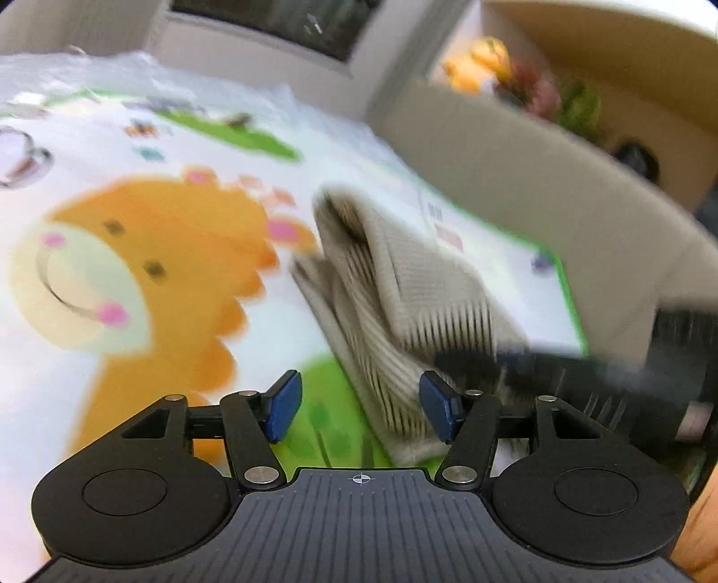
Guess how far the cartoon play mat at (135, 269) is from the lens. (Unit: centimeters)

Around 18.5 cm.

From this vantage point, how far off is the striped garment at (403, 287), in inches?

Around 7.0 in.

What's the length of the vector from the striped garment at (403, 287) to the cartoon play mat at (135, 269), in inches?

Around 6.8 in.

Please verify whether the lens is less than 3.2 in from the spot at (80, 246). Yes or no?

No.

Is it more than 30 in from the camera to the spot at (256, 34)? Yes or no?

Yes.

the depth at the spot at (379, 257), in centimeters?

Around 18.5 cm.

